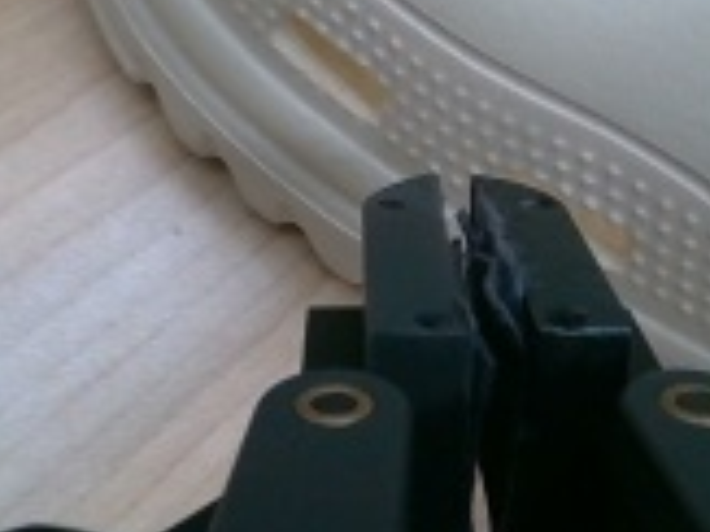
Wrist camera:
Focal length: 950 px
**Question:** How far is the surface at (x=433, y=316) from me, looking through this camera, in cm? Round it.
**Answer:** Roughly 8 cm from the viewpoint.

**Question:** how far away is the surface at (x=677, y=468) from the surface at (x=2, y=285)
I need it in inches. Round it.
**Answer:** That's roughly 4 in.

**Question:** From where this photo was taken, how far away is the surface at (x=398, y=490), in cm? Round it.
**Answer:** That's 6 cm.

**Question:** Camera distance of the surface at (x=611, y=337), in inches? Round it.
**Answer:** The surface at (x=611, y=337) sits about 3 in away.

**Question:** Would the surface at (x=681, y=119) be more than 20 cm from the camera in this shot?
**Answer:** No.

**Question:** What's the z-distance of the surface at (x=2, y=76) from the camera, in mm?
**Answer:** Somewhere near 149 mm.

